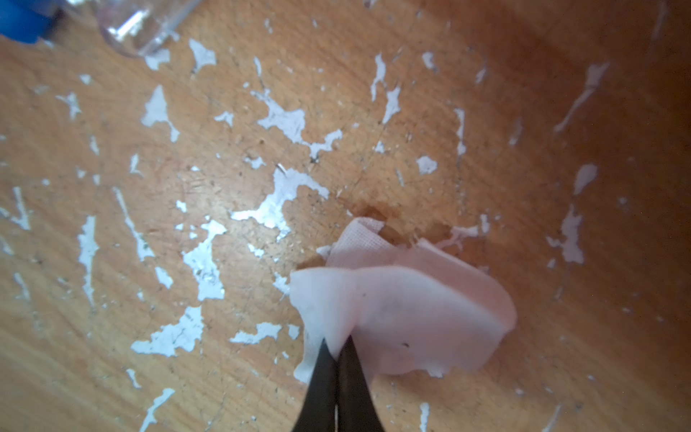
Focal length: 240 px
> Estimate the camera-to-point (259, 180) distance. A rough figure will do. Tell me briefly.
It's about 3 inches away.
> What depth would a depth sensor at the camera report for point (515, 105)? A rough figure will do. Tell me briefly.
3 inches, roughly.
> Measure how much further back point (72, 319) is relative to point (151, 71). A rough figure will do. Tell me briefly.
Point (72, 319) sits 1 inch further back.
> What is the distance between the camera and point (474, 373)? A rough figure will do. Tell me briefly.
The camera is 4 inches from point (474, 373).
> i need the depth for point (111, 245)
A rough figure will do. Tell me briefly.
It's 4 inches away.
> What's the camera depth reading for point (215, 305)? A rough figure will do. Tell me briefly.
The camera is 4 inches from point (215, 305).
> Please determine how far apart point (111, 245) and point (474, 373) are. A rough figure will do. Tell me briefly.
That's roughly 6 inches.
